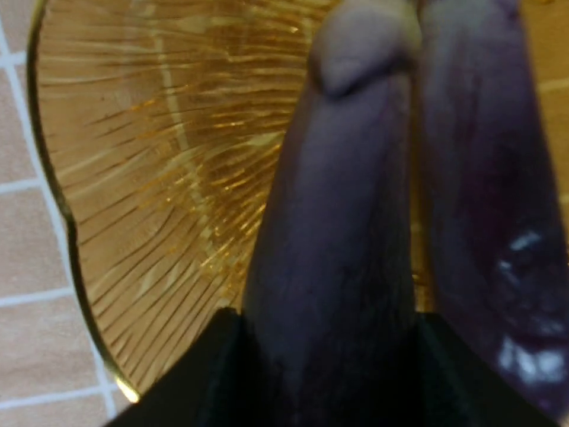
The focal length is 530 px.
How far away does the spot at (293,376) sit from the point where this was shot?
93 millimetres from the camera.
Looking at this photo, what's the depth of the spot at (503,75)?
Approximately 143 millimetres.
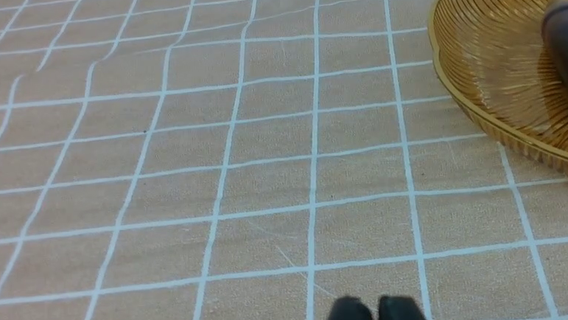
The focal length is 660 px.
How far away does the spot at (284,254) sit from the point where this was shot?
297 millimetres from the camera.
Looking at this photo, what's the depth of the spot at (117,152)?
Approximately 380 millimetres.
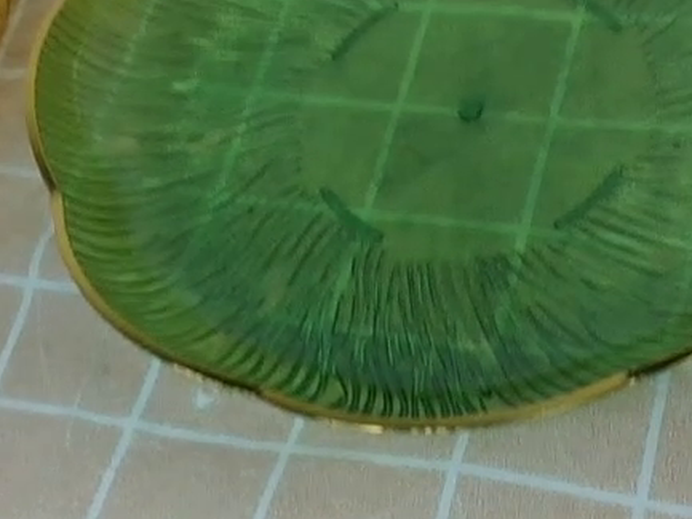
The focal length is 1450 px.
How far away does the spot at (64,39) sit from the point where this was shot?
439 millimetres from the camera.
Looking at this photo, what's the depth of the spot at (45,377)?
Approximately 426 millimetres.
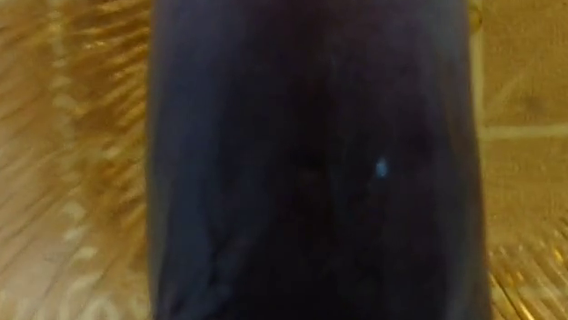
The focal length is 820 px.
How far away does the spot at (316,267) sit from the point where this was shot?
94 millimetres from the camera.
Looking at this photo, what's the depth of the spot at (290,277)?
Approximately 95 millimetres.
